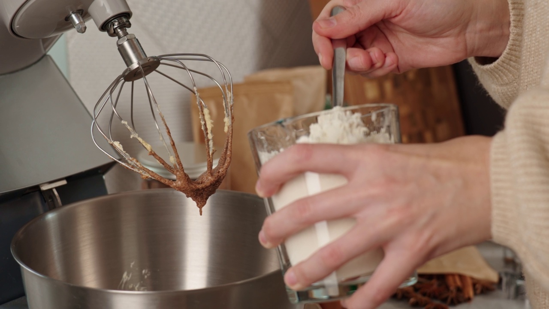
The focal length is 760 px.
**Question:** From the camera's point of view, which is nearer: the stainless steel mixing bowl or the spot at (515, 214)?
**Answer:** The spot at (515, 214)

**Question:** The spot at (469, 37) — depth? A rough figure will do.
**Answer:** 0.65 m

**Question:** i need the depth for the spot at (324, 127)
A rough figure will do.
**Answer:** 0.45 m

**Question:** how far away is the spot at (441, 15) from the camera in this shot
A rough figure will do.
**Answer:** 0.64 m

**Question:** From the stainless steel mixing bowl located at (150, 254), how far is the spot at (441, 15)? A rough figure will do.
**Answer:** 0.32 m

